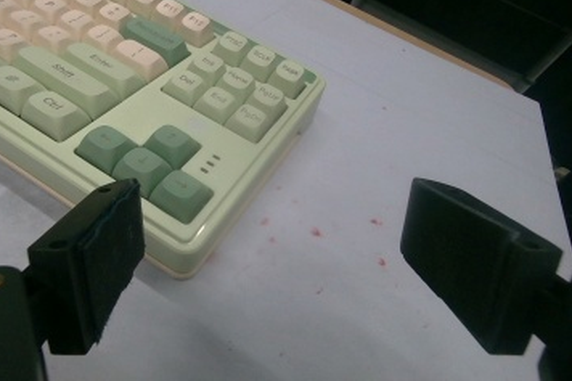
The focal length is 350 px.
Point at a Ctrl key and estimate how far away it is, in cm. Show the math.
Pixel: (50, 111)
Edge pixels: (30, 99), (76, 130)
Size in pixels = √((76 − 30)² + (130 − 99)²) = 55 px
True size ≈ 2.2 cm
Depth = focal length × true size / size in pixels = 350 × 2.2 / 55 = 14.0 cm
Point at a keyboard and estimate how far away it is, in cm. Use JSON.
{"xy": [106, 89], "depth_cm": 16.0}
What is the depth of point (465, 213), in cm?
7.6
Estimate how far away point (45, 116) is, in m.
0.144
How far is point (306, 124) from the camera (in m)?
0.221
